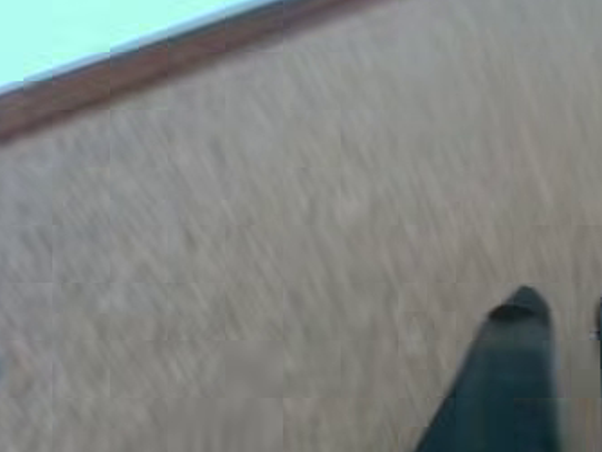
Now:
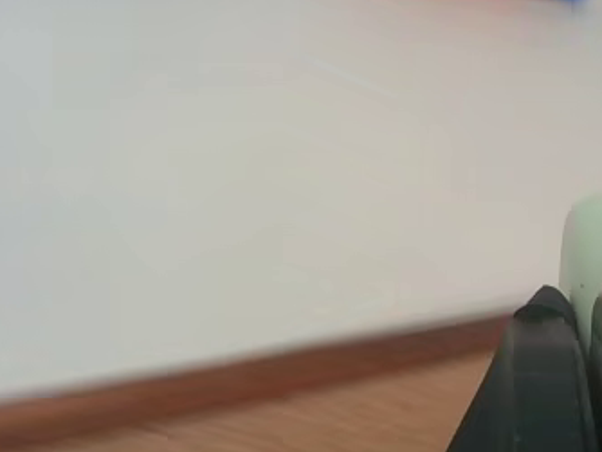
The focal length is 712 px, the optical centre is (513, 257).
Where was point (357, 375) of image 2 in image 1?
[176, 62]
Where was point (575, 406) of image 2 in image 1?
on the gripper
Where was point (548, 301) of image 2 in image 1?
on the gripper
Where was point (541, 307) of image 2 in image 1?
on the gripper
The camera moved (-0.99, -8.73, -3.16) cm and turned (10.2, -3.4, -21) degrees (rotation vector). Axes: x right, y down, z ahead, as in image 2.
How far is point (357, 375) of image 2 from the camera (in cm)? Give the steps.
Match in image 1: (176, 62)
Lens distortion: small
Without the rotation = (176, 62) rotated by (-10.2, 3.4, 21) degrees = (302, 101)
Shift in y = 101 - 375 = -274 px
Pixels from centre = 101 - 257 = -156 px
Depth = (focal length * move down - pixels from centre * move ahead) / shift = (712 * (-8.73) - (-156) * (-3.16)) / (-274) = (-6215.76 - 492.96) / (-274) = -6708.72 / (-274) = 24.5 cm
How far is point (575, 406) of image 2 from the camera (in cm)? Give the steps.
Match in image 1: it moves with the camera, so can't triangulate
Depth ≈ 7.0 cm
